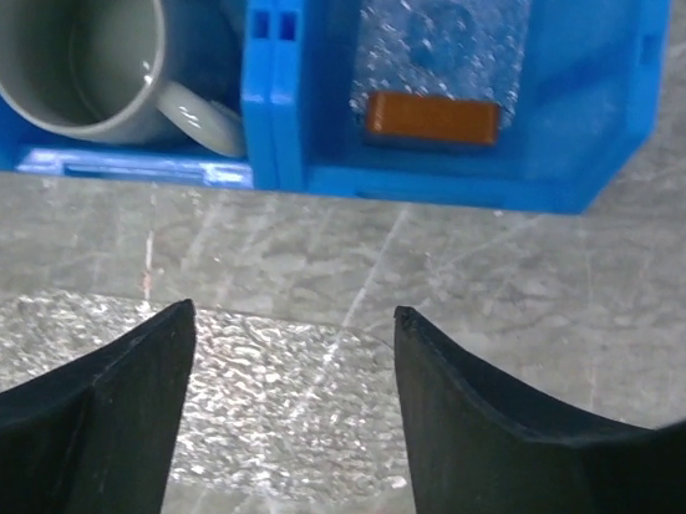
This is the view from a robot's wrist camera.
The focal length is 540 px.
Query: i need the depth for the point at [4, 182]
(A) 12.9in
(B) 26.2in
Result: A
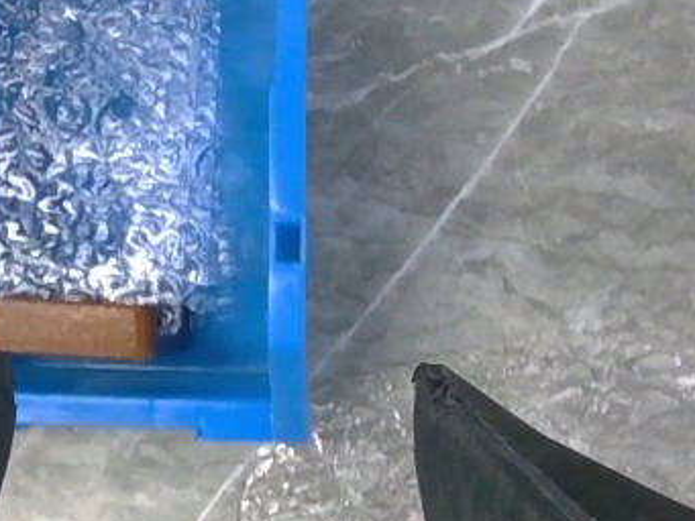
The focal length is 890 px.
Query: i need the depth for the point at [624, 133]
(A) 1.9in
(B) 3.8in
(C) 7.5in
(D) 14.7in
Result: D
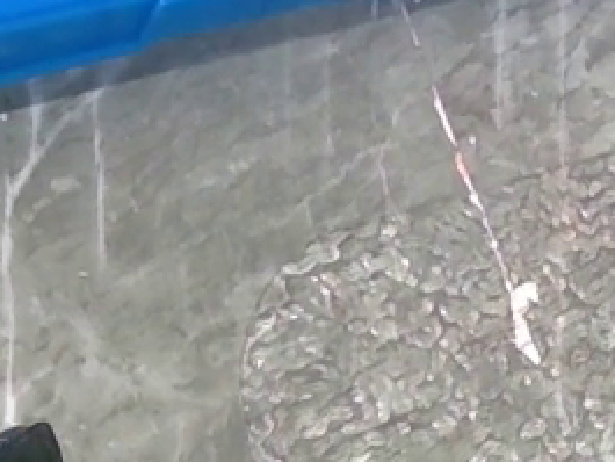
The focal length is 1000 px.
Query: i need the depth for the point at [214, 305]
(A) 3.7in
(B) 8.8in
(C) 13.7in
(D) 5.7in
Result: C
